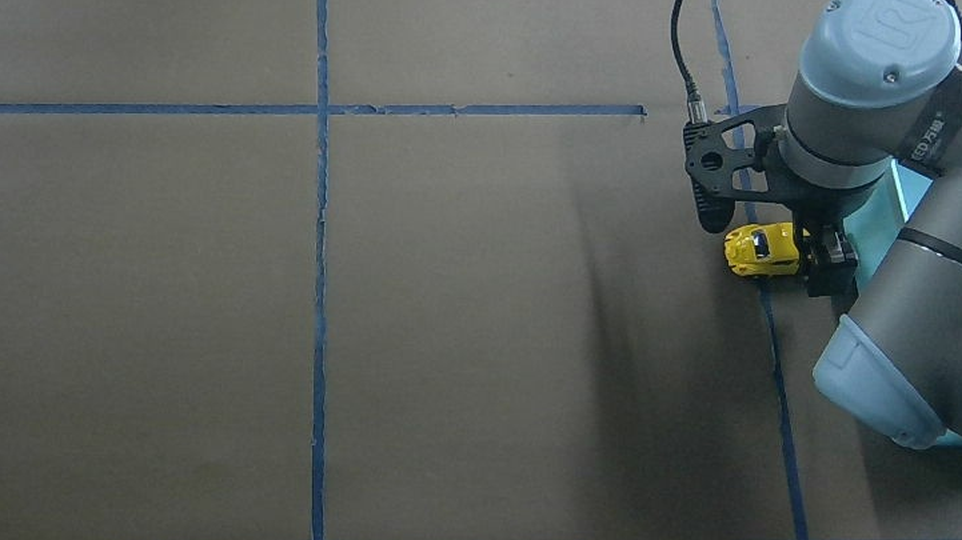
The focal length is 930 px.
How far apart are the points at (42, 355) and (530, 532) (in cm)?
44.1
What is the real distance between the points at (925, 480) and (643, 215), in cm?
31.8
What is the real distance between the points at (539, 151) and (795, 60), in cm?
28.0
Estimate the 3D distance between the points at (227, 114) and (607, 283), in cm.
38.8
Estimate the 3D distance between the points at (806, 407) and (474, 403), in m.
0.28
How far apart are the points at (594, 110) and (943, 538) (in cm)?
46.4
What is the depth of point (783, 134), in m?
0.64
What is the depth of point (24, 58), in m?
0.92
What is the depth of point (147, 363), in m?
0.81
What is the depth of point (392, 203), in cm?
86.3
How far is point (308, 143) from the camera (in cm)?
88.5
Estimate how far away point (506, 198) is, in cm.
86.6
